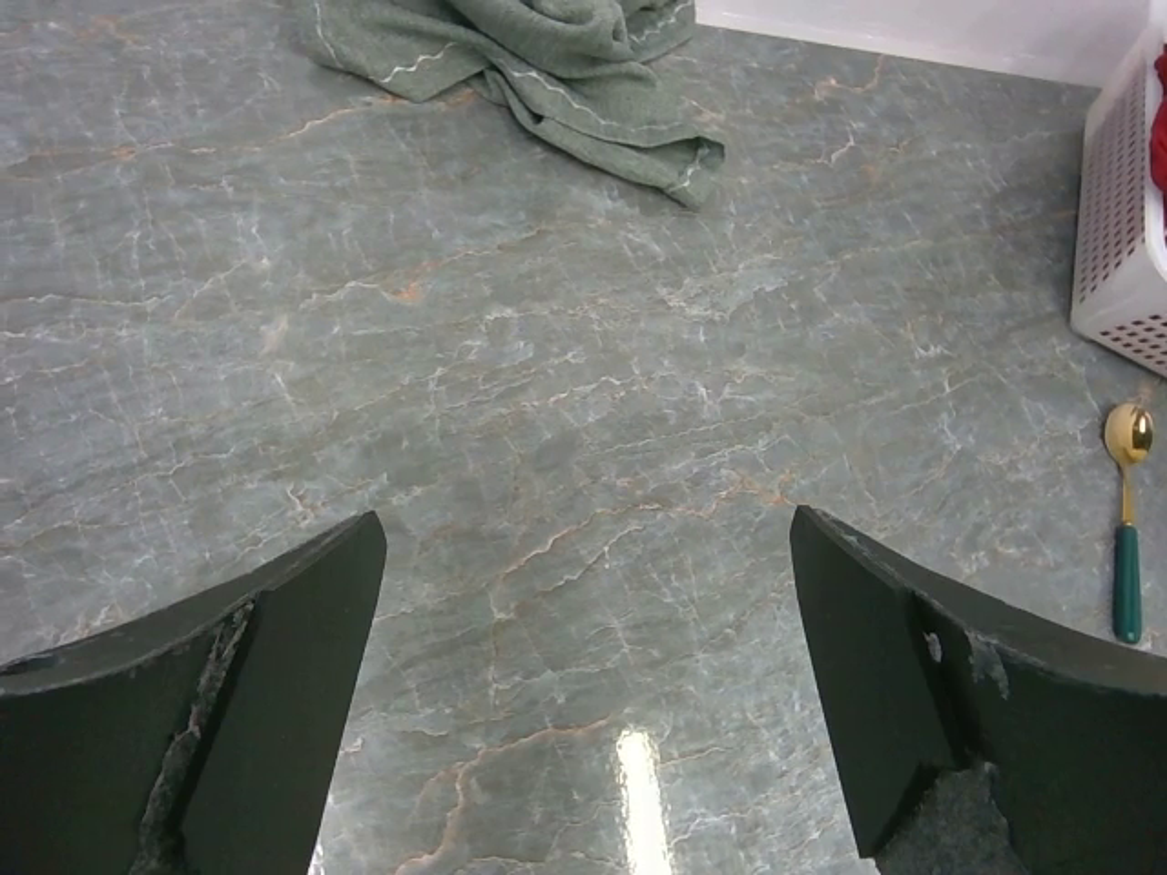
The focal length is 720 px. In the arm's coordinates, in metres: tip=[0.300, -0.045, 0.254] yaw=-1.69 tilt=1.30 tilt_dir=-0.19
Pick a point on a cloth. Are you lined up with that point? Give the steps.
Cloth: at (560, 62)
Going straight down, the gripper lands at: (477, 662)
Offset right in the picture ≈ 0.030 m
Offset up in the picture ≈ 0.391 m
Picture right, in the arm's axes = (cos(yaw), sin(yaw)) = (cos(-1.69), sin(-1.69)) = (-0.119, -0.993)
Picture up, in the arm's axes = (-sin(yaw), cos(yaw)) = (0.993, -0.119)
Move = offset right × picture right + offset up × picture up = 0.030 × (-0.119, -0.993) + 0.391 × (0.993, -0.119) = (0.385, -0.076) m
Target = tip + move = (0.300, -0.045) + (0.385, -0.076) = (0.685, -0.121) m
Length of the move = √(0.385² + (-0.076)²) = 0.392 m
Lined up (within 0.02 m)? 0.392 ≥ 0.02, so no
